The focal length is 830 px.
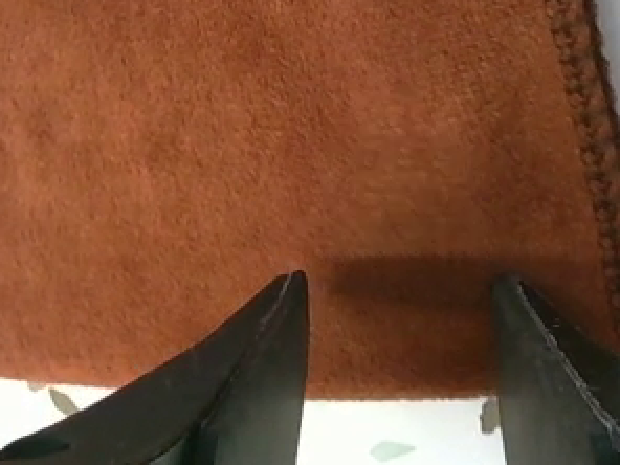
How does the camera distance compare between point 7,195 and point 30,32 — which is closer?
point 30,32

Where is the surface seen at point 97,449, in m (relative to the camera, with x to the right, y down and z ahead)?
(-0.018, 0.019, 0.075)

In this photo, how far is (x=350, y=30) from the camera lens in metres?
0.141

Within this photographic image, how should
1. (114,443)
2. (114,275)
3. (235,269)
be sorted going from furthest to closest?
1. (114,275)
2. (235,269)
3. (114,443)

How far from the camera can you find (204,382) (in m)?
0.096

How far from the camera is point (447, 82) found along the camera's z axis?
0.136 metres

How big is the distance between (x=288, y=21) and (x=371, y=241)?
0.142ft

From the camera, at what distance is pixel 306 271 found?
16.7 centimetres

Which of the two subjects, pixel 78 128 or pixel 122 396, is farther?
pixel 78 128

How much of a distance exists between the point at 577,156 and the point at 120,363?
126 millimetres

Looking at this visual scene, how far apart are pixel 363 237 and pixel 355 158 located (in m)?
0.016

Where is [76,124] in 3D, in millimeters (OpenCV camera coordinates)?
(-50, -24, 185)

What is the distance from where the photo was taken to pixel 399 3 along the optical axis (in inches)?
5.30

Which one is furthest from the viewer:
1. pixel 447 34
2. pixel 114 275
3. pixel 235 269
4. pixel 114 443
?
pixel 114 275

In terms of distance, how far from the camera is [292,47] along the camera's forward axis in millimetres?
148

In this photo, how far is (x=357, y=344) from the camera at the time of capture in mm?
169

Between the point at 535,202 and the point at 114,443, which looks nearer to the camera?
the point at 114,443

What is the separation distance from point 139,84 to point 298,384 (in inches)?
2.84

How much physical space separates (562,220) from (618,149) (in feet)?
0.050

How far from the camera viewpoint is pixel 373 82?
14.2cm

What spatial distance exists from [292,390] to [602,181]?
0.199 feet

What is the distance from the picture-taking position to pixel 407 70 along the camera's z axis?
5.45 inches

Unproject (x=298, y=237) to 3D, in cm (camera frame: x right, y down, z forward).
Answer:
(-0.2, 0.1, 16.5)
